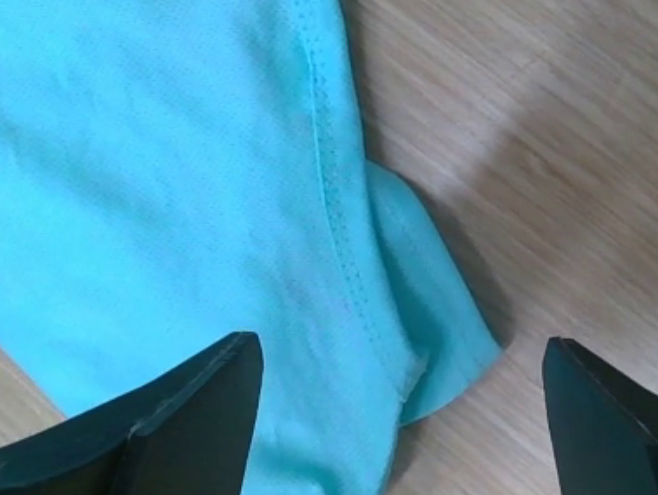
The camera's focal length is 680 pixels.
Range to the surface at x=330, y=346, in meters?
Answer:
Its depth is about 0.210 meters.
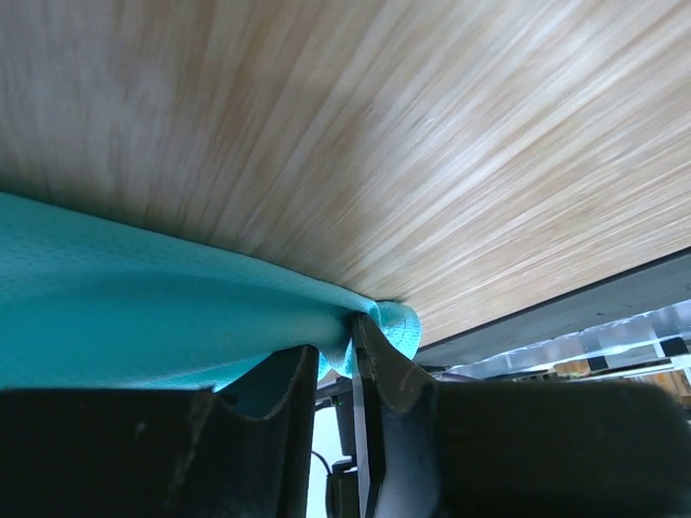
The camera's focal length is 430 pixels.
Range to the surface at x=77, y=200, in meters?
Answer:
Its depth is about 0.065 meters.
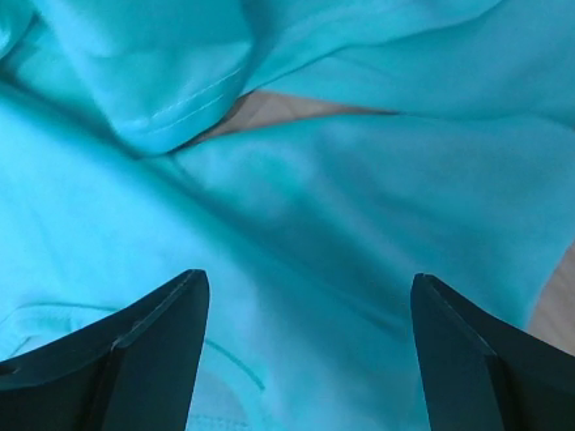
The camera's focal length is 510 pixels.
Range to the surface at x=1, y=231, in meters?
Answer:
Its depth is about 0.250 meters.
